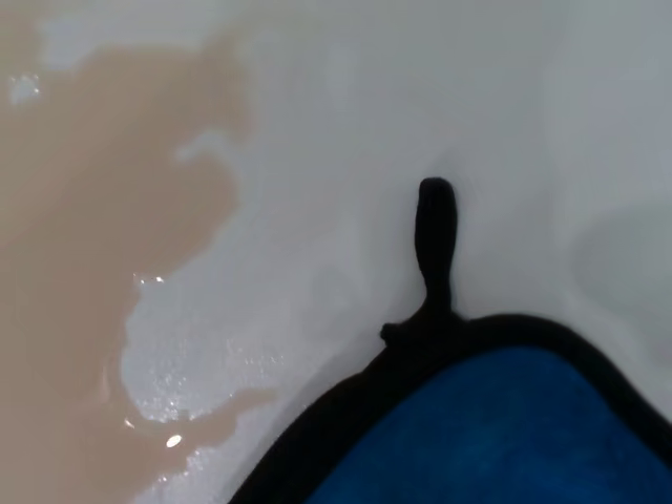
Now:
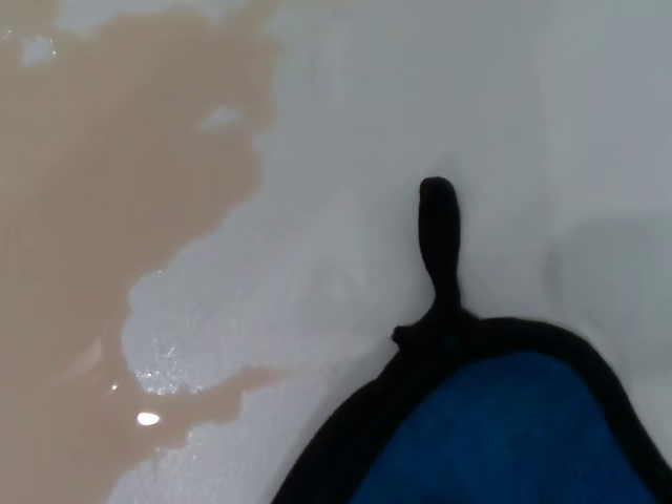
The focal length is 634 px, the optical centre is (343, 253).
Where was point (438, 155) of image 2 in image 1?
[424, 165]
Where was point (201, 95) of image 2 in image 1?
[185, 120]
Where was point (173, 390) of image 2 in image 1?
[174, 416]
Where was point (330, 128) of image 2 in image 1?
[314, 145]
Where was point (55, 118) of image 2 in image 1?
[44, 153]
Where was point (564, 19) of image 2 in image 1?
[543, 19]
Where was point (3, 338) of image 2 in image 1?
[5, 373]
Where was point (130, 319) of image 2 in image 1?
[128, 347]
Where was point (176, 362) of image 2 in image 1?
[175, 388]
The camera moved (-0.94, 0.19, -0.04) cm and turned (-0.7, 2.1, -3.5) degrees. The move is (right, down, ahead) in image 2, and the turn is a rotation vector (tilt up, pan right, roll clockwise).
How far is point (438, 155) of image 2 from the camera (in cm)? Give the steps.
Same point in image 1: (424, 165)
Lens distortion: small
With the camera's turn undone = (424, 165) rotated by (0.7, -2.1, 3.5) degrees = (406, 162)
Parallax in x = 406 - 438 = -32 px
Pixels from centre = 406 - 343 = 63 px
Depth = (focal length * move right - pixels from centre * move ahead) / parallax = (634 * (-0.94) - 63 * (-0.04)) / (-32) = (-595.96 - (-2.52)) / (-32) = -593.44 / (-32) = 18.5 cm
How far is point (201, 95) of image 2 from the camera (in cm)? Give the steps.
Same point in image 1: (185, 120)
Lens distortion: small
With the camera's turn undone = (185, 120) rotated by (0.7, -2.1, 3.5) degrees = (168, 100)
Parallax in x = 168 - 201 = -33 px
Pixels from centre = 168 - 343 = -175 px
Depth = (focal length * move right - pixels from centre * move ahead) / parallax = (634 * (-0.94) - (-175) * (-0.04)) / (-33) = (-595.96 - 7) / (-33) = -602.96 / (-33) = 18.3 cm
